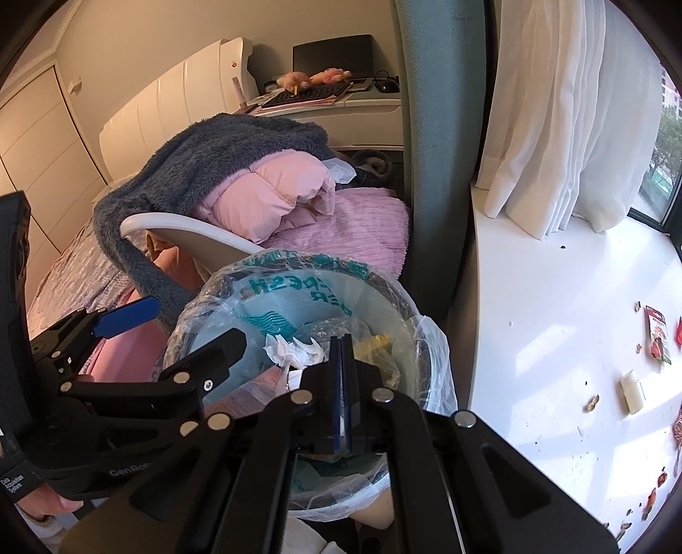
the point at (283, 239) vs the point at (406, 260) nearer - the point at (283, 239)
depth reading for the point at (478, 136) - 39.3 centimetres
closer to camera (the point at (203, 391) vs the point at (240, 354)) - the point at (203, 391)
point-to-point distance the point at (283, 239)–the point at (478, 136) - 43.4 centimetres
